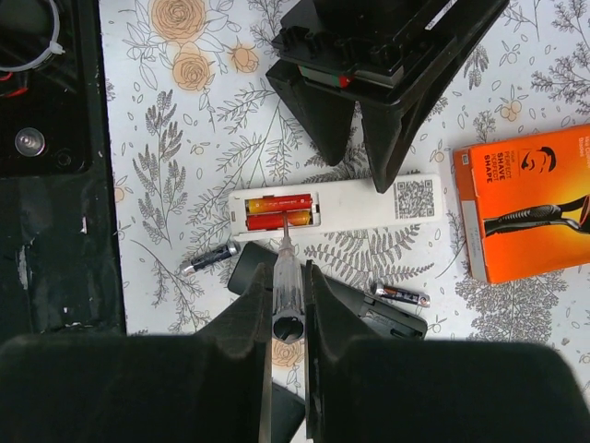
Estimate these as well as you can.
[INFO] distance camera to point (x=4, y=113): 249 mm
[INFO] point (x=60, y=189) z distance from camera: 259 mm
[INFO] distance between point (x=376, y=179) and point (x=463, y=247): 107 mm
